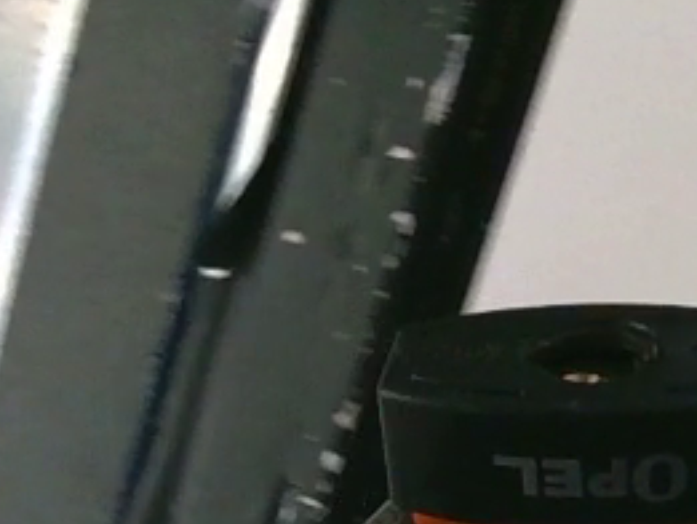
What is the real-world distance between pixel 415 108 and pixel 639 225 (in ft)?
0.223

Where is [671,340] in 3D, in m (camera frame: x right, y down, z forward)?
(0.035, 0.008, 0.122)

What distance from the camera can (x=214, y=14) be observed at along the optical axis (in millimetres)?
337

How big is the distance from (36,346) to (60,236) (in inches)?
1.30

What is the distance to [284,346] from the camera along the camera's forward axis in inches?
12.72

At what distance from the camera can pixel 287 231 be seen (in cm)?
32.5

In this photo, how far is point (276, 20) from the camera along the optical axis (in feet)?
1.080

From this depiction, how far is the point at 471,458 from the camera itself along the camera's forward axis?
118 mm

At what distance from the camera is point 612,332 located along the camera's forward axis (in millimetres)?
125

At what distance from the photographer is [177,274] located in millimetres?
339

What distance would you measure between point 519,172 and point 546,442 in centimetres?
18.6

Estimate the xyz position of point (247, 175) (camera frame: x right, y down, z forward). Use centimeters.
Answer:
(-2.5, -2.3, 33.1)

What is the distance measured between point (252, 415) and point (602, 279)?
0.106 m

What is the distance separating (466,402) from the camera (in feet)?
0.385

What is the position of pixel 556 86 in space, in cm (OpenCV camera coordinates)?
(5.3, -4.4, 29.0)

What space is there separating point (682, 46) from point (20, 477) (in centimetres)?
22.9

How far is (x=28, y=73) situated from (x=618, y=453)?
293 millimetres

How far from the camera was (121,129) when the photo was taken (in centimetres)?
35.2
